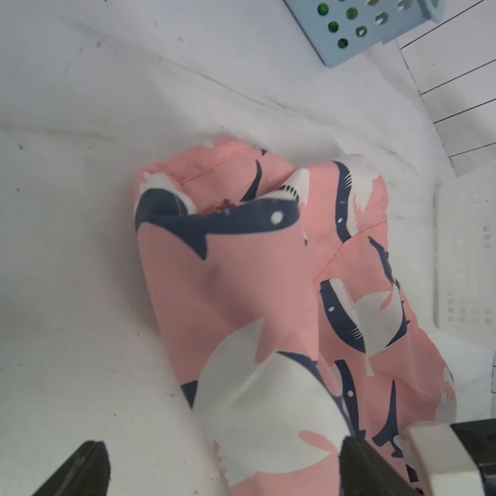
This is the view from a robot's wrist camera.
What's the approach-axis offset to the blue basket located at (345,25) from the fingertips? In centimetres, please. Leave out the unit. 23.4
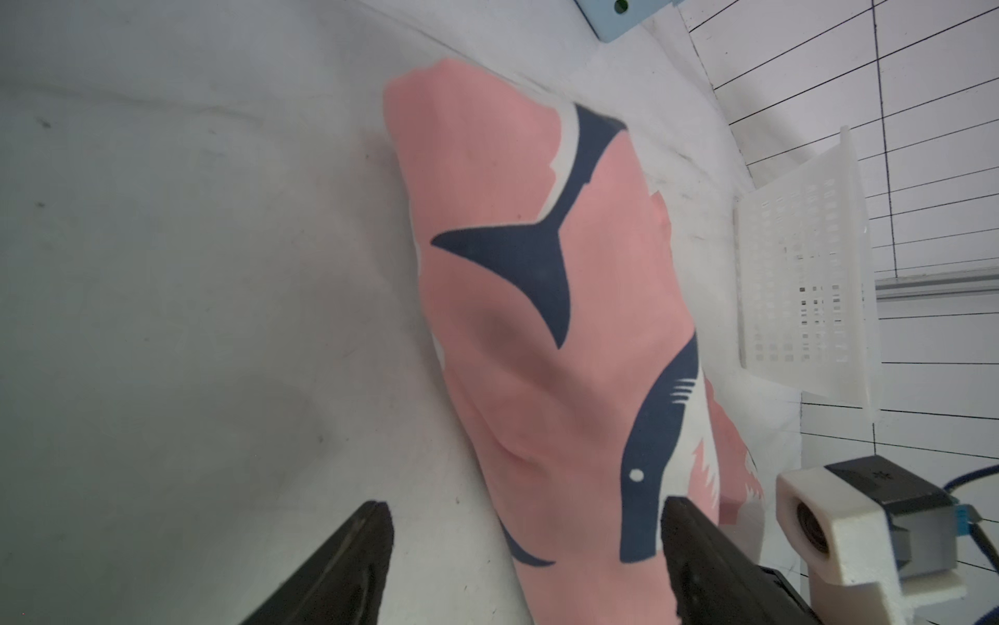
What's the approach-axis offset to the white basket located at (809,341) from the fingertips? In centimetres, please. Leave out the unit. 23.6
